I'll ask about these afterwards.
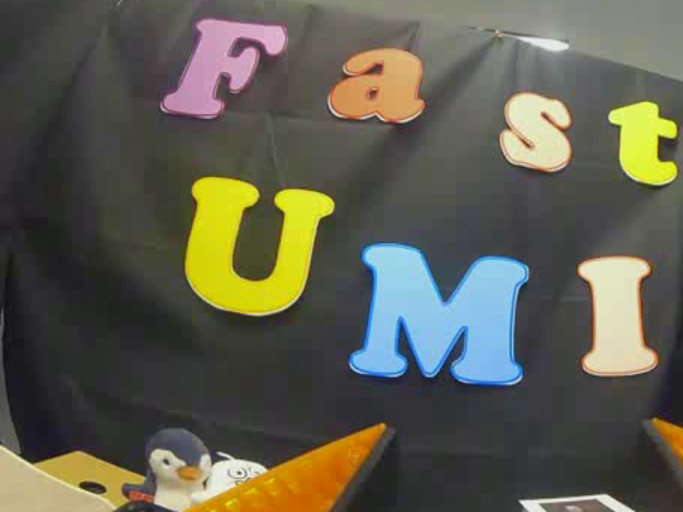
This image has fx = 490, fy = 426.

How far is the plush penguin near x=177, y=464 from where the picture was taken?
63.7 centimeters

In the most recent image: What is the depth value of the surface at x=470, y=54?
115.4 centimeters

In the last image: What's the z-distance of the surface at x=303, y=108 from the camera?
116.1 centimeters

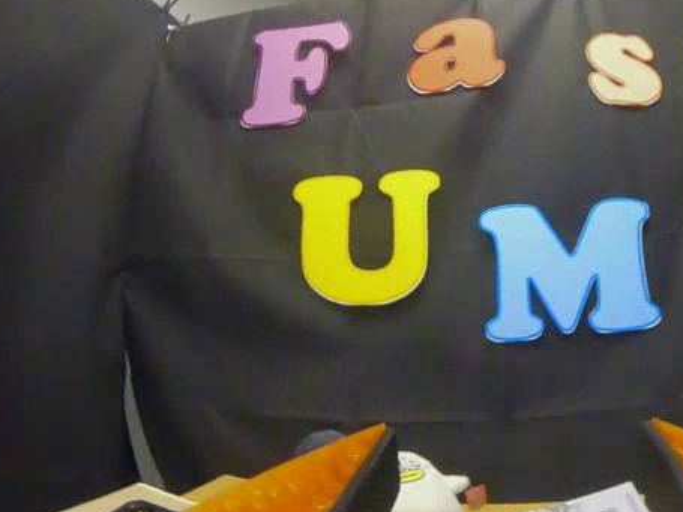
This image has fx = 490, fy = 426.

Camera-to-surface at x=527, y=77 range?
99.7 centimeters

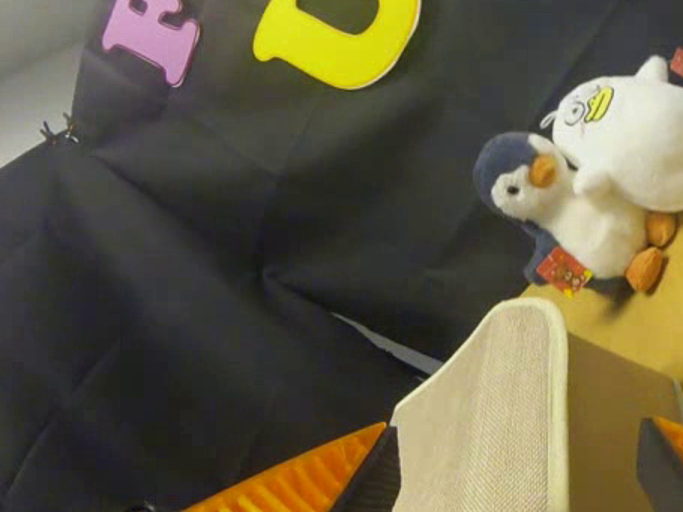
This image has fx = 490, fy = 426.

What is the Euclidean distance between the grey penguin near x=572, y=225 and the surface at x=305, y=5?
69.3 centimeters

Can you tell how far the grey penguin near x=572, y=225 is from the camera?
45.2 centimeters

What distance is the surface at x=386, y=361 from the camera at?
109.0 centimeters

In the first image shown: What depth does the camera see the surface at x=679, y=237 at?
92.6 centimeters

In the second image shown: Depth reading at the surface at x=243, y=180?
117.8 centimeters

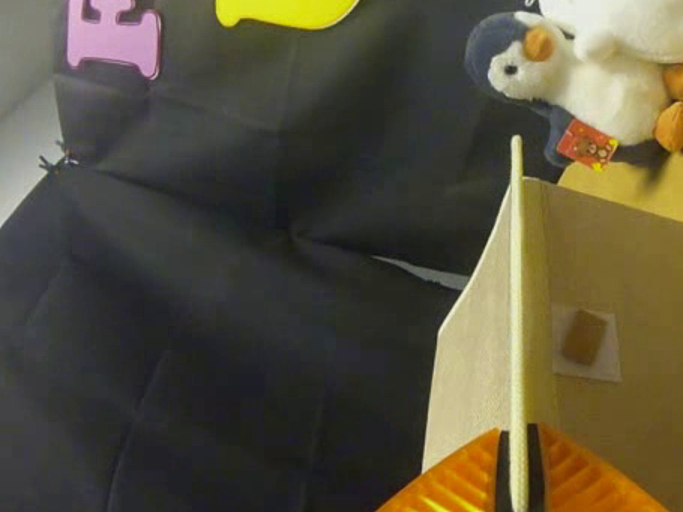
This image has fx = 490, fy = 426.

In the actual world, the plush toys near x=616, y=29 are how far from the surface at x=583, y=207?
22.6 centimeters

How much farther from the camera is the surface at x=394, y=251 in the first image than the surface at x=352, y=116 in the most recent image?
13.8 centimeters

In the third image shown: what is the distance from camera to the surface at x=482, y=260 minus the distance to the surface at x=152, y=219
-22.0 centimeters

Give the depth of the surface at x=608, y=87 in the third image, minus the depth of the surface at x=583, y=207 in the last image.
17.8 centimeters

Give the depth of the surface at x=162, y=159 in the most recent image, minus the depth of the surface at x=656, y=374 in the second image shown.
35.2 centimeters

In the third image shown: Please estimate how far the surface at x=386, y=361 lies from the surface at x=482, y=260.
34.9 centimeters

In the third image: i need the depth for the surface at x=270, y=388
99.0 centimeters

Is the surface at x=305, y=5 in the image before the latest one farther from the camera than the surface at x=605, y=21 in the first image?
no

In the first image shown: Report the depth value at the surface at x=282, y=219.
109.5 centimeters

